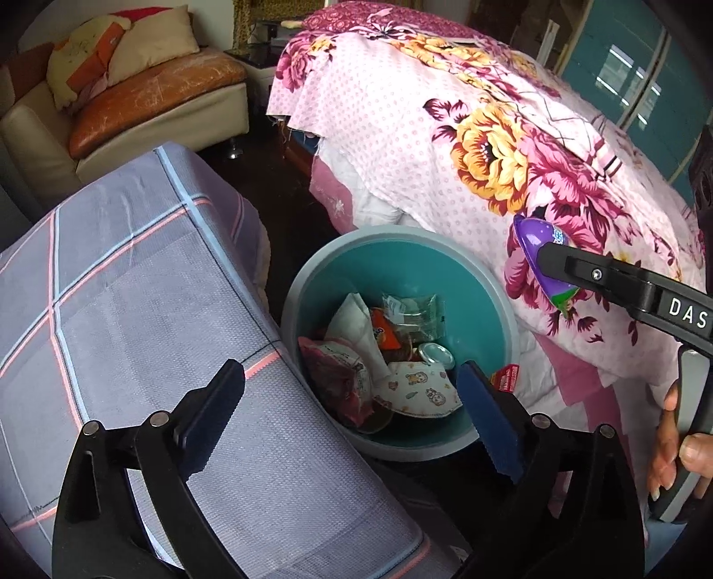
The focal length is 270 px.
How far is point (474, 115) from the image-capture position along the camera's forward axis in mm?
241

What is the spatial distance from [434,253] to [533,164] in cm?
15.6

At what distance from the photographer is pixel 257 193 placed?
0.927 meters

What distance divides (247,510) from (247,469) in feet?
0.090

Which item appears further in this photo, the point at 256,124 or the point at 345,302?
the point at 256,124

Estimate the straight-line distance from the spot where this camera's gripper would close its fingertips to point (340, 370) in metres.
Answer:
0.132

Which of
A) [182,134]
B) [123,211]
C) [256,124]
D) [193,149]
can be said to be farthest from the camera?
[256,124]

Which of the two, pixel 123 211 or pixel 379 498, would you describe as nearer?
pixel 379 498

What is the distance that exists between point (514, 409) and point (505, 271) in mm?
248

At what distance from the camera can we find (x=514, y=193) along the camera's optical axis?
0.779ft

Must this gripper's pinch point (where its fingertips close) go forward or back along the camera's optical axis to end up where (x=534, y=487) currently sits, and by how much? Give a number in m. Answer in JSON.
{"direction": "back", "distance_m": 0.091}

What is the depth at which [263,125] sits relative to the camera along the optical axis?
1.045m

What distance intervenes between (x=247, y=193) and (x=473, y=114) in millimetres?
866

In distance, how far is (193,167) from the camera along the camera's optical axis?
234 mm

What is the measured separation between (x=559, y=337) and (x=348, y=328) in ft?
0.820

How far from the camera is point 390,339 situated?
355mm

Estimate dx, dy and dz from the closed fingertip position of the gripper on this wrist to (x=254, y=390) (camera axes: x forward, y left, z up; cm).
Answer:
(1.5, 5.5, -2.4)

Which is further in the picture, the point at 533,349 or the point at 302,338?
the point at 533,349

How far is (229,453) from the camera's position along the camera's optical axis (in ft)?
0.413

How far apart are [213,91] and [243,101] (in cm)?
12.6

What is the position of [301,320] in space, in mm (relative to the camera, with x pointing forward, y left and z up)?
(261, 45, -29)

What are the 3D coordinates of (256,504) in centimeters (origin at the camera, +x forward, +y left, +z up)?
(11.3, 5.2, -12.2)

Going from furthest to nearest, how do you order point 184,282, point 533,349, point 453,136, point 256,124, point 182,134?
point 256,124 > point 182,134 > point 533,349 > point 453,136 > point 184,282

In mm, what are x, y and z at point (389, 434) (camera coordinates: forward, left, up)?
(277, -46, -164)

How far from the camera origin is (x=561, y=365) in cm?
26.0

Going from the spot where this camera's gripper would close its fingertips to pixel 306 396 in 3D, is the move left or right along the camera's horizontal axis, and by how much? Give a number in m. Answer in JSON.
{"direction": "left", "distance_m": 0.025}

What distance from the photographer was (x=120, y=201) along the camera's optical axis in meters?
0.198
